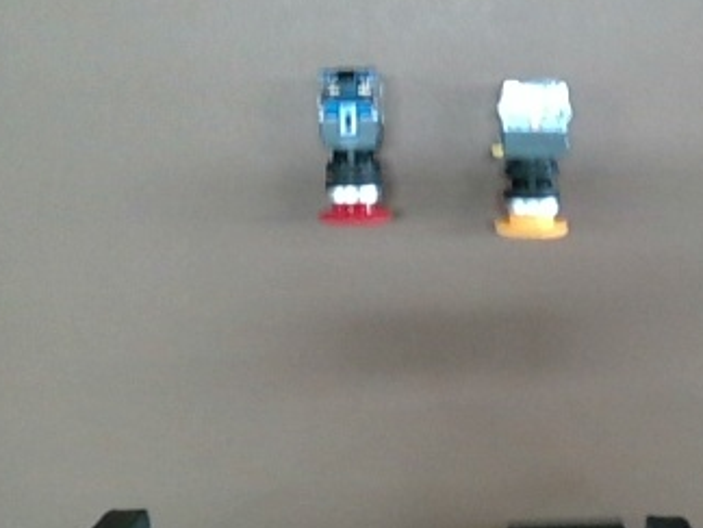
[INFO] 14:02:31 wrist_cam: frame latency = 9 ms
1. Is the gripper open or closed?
The gripper looks open, with its dark tips well apart at the bottom edge.
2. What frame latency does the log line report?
9 ms
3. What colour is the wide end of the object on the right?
The wide end of the object on the right is yellow-orange.
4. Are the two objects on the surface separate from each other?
Yes, they are apart.
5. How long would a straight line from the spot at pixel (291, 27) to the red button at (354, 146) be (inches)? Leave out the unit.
3.1
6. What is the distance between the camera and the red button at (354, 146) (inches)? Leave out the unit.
16.6
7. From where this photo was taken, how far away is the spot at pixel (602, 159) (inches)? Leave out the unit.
17.5
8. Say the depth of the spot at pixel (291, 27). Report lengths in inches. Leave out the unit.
17.7
